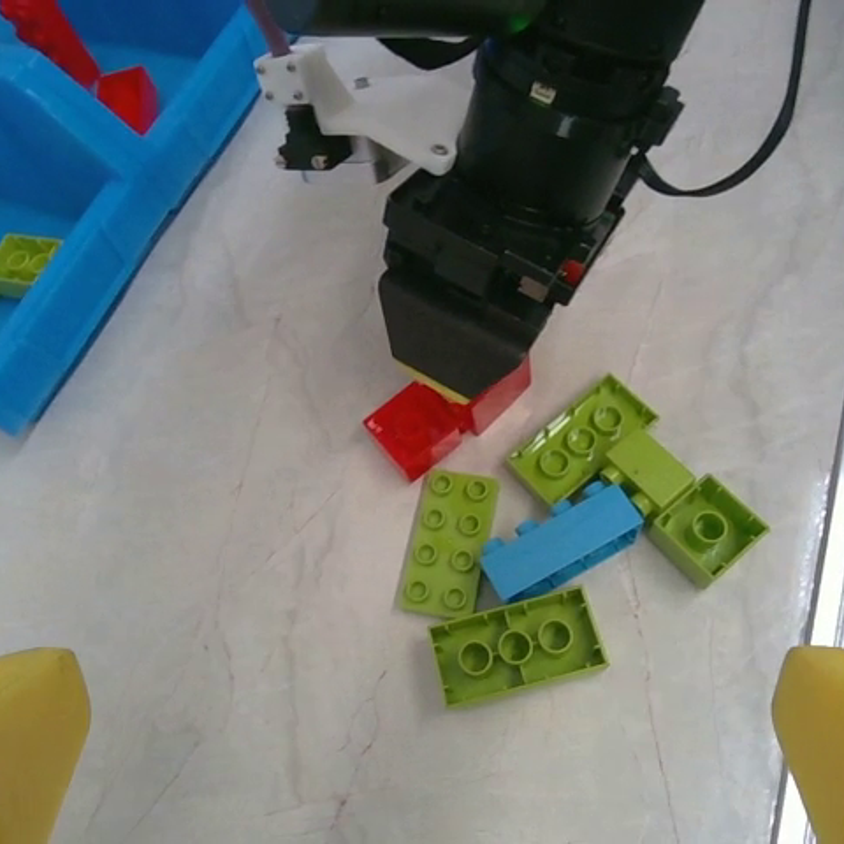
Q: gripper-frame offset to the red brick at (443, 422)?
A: 0.9 centimeters right / 6.3 centimeters down / 21.1 centimeters forward
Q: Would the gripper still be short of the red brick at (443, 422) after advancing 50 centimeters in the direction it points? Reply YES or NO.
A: NO
